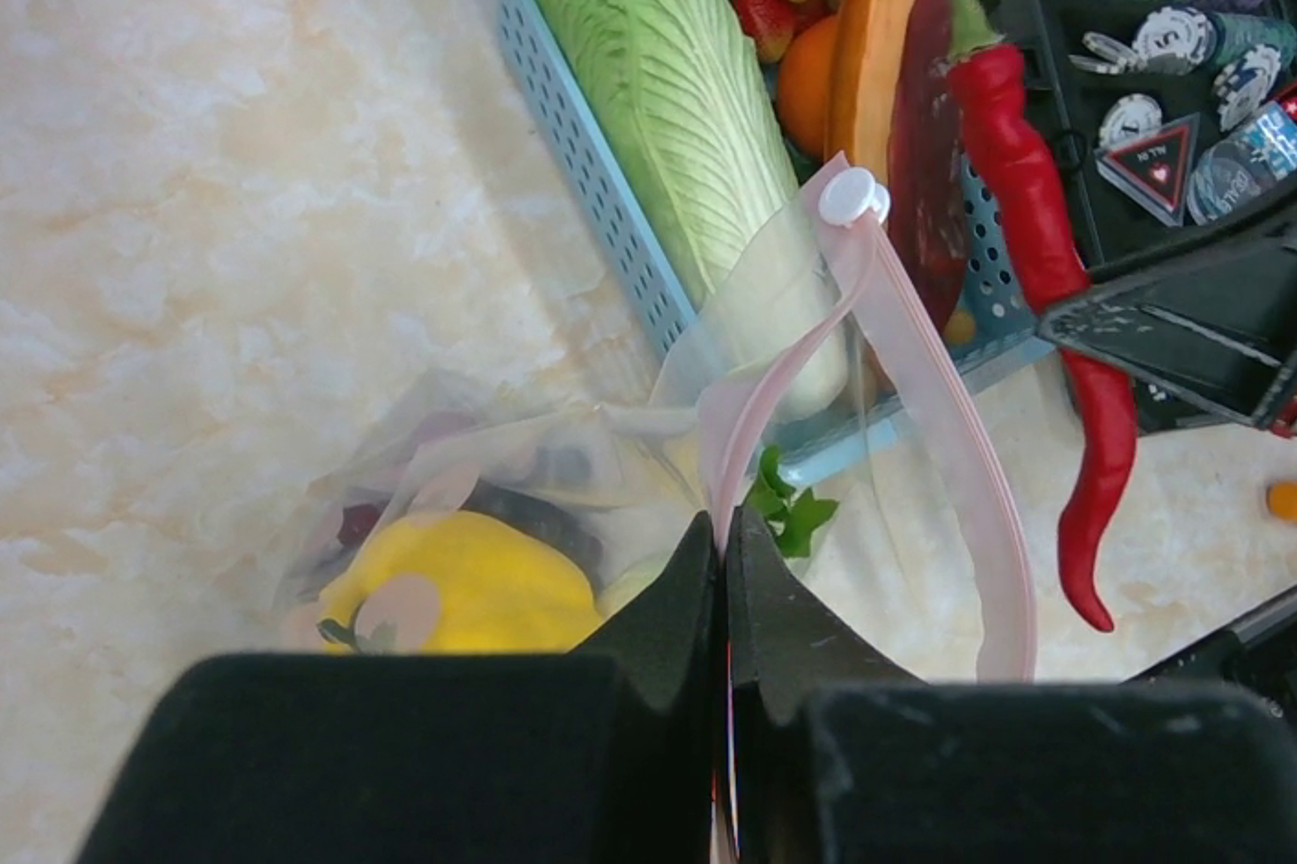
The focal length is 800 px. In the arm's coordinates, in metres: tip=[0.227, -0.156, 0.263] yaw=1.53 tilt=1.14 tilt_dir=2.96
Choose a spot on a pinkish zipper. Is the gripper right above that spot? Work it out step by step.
Pinkish zipper: pixel (949, 397)
Where the gripper would land: (569, 585)
Offset right in the picture ≈ 0.064 m
Offset up in the picture ≈ 0.037 m
Picture right, in the arm's axes = (cos(yaw), sin(yaw)) = (cos(1.53), sin(1.53)) = (0.041, 0.999)
Picture up, in the arm's axes = (-sin(yaw), cos(yaw)) = (-0.999, 0.041)
Move = offset right × picture right + offset up × picture up = 0.064 × (0.041, 0.999) + 0.037 × (-0.999, 0.041) = (-0.034, 0.065) m
New position = tip + move = (0.227, -0.156) + (-0.034, 0.065) = (0.193, -0.091) m
Length of the move = √((-0.034)² + 0.065²) = 0.073 m
Lined up (within 0.02 m)? 0.073 ≥ 0.02, so no
